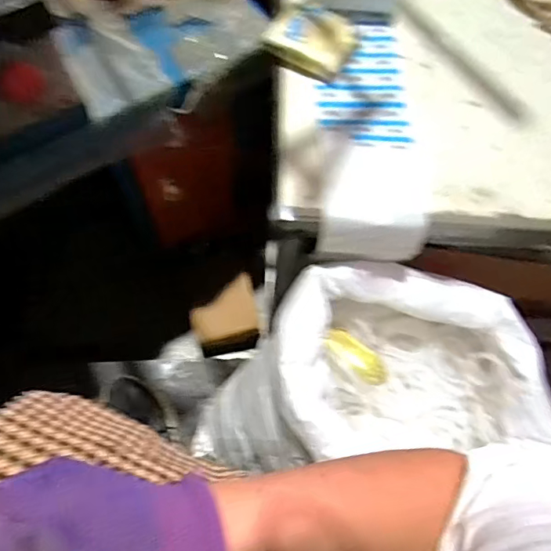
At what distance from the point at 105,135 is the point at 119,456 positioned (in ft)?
1.250

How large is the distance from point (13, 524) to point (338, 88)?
21.27 inches

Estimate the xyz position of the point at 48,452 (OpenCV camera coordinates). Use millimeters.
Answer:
(-182, 142, 384)

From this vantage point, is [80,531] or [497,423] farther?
[497,423]

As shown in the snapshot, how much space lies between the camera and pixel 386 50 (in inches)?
24.13

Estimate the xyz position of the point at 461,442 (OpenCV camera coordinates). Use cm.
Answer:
(23.9, 21.5, 64.0)

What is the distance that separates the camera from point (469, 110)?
1.932ft

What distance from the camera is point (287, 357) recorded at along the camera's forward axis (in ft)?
1.732

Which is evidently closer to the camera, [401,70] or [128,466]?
[128,466]

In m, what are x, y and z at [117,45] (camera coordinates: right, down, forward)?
(-0.198, -0.289, 0.600)

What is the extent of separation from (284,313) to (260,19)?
1.272ft

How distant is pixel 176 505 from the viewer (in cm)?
22.8

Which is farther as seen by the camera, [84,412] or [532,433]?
[532,433]

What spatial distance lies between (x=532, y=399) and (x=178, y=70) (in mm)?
590

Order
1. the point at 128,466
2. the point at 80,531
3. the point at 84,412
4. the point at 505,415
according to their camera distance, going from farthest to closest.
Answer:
1. the point at 505,415
2. the point at 84,412
3. the point at 128,466
4. the point at 80,531

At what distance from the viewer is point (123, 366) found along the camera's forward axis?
2.958 ft

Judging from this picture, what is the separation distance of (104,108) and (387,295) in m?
0.406

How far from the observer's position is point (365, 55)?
611 mm

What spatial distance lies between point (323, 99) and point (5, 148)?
0.361 m

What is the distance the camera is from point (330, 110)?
0.571 metres

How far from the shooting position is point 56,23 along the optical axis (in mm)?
590

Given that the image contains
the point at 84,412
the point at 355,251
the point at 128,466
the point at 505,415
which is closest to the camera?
the point at 128,466

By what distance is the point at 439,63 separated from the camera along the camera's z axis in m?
0.615
